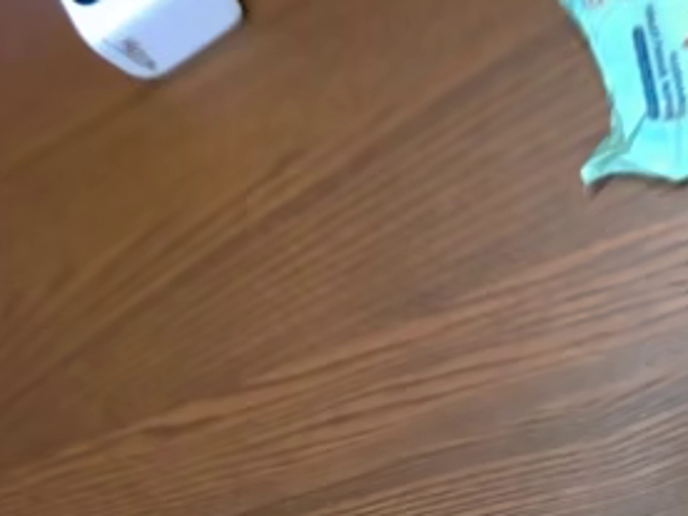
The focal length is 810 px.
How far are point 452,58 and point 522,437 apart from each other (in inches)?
8.25

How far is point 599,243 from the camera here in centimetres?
39.9

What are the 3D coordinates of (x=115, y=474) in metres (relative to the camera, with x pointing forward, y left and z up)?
(0.522, 0.145, -0.139)

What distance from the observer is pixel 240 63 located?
0.518m

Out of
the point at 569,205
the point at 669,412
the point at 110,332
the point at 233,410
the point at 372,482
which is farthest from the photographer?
the point at 110,332

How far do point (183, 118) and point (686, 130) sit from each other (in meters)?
0.313

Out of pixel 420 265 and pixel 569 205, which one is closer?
pixel 569 205

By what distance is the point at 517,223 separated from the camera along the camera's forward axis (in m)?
0.421

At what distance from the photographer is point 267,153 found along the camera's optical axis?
50.0 centimetres

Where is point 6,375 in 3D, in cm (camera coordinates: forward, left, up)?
(57.7, 23.5, -8.3)

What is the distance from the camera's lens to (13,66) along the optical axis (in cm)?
61.3

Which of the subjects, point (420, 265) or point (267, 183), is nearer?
point (420, 265)

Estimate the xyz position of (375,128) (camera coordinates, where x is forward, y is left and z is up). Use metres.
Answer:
(0.468, -0.019, 0.074)

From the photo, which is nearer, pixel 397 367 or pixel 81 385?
pixel 397 367

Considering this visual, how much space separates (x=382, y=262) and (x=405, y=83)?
0.337 feet

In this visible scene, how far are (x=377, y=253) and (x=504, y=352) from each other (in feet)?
0.304

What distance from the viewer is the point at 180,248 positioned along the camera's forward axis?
52.1cm

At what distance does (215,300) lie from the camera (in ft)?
1.651

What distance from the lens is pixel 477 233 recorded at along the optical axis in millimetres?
430

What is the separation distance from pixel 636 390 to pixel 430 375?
0.355 ft

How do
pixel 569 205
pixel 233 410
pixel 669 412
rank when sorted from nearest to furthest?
1. pixel 669 412
2. pixel 569 205
3. pixel 233 410

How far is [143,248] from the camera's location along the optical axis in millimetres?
535

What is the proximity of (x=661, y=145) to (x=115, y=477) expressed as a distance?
0.382 metres
